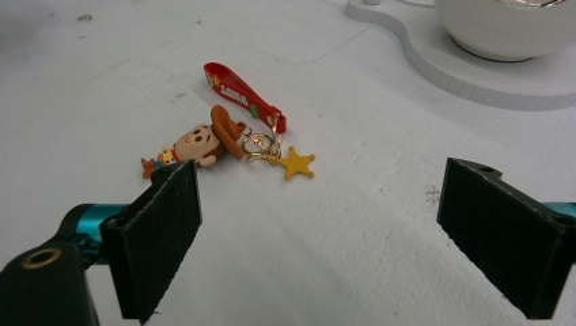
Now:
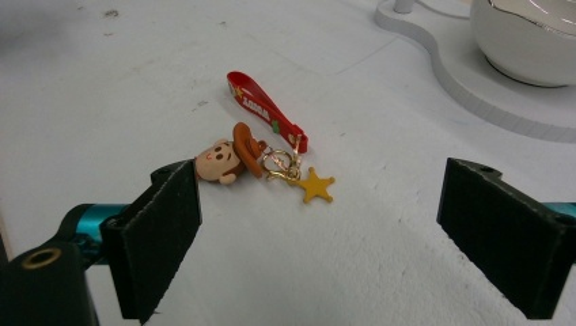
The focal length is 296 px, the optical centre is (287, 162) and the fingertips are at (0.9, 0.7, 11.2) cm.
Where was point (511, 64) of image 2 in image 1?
[477, 42]
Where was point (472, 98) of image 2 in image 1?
[442, 76]
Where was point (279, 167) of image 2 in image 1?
[259, 147]
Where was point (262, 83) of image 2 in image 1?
[239, 73]
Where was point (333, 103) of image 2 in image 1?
[310, 88]
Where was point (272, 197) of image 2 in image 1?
[253, 176]
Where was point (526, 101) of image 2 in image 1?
[492, 75]
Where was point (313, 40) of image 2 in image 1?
[287, 32]
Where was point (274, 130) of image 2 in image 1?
[253, 115]
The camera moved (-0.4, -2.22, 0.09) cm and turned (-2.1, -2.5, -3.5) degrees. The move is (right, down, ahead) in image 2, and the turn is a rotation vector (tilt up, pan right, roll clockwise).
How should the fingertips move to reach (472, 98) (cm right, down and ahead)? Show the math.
In image 1: (442, 76)
Lens distortion: small
Corrected for the turn = (442, 76) rotated by (2.1, 2.5, 3.5) degrees = (466, 72)
Disparity in y = 72 - 98 = -26 px
Pixels from centre = 72 - 162 = -90 px
Depth = (focal length * move down - pixels from centre * move ahead) / disparity = (296 * (-2.22) - (-90) * 0.09) / (-26) = (-657.12 - (-8.1)) / (-26) = -649.02 / (-26) = 25.0 cm
Right of the camera = (x - centre x) * depth / focal length = (472 - 287) * 25.0 / 296 = 15.6 cm
Down from the camera = (y - centre y) * depth / focal length = (98 - 162) * 25.0 / 296 = -5.4 cm
Offset = (right, down, depth) - fingertips = (15.6, -5.4, 25.0) - (0.9, 0.7, 11.2) = (14.7, -6.1, 13.8) cm
Would closing now pinch that exact spot? no
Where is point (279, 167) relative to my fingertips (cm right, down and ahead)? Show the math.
In image 1: (259, 147)
Lens distortion: small
Corrected for the turn = (259, 147) rotated by (2.1, 2.5, 3.5) degrees = (273, 135)
Disparity in y = 135 - 167 = -32 px
Pixels from centre = 135 - 162 = -27 px
Depth = (focal length * move down - pixels from centre * move ahead) / disparity = (296 * (-2.22) - (-27) * 0.09) / (-32) = (-657.12 - (-2.43)) / (-32) = -654.69 / (-32) = 20.5 cm
Right of the camera = (x - centre x) * depth / focal length = (279 - 287) * 20.5 / 296 = -0.6 cm
Down from the camera = (y - centre y) * depth / focal length = (167 - 162) * 20.5 / 296 = 0.3 cm
Offset = (right, down, depth) - fingertips = (-0.6, 0.3, 20.5) - (0.9, 0.7, 11.2) = (-1.5, -0.4, 9.3) cm
Would closing now pinch that exact spot? no
